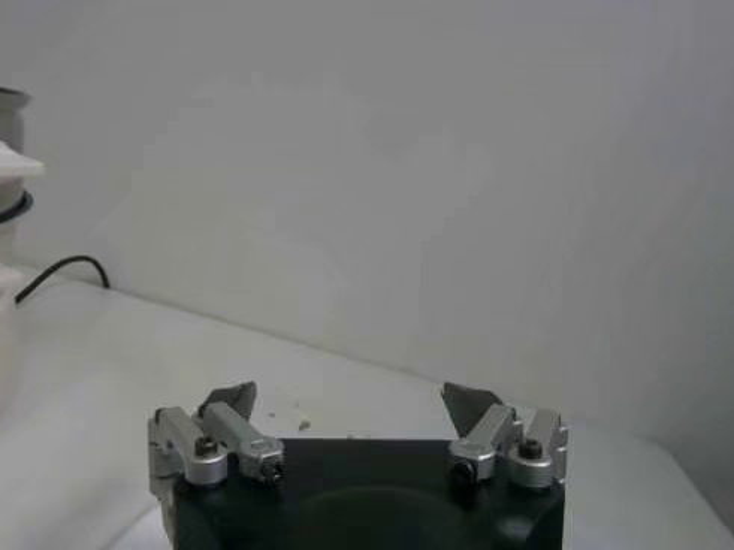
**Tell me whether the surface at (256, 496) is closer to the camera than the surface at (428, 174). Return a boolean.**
True

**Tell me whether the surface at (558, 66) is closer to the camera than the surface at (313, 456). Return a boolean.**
False

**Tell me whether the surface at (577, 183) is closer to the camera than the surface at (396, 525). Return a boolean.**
False

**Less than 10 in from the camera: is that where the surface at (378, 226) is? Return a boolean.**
False

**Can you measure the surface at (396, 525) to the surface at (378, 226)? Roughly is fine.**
The surface at (396, 525) and the surface at (378, 226) sit about 16 in from each other.

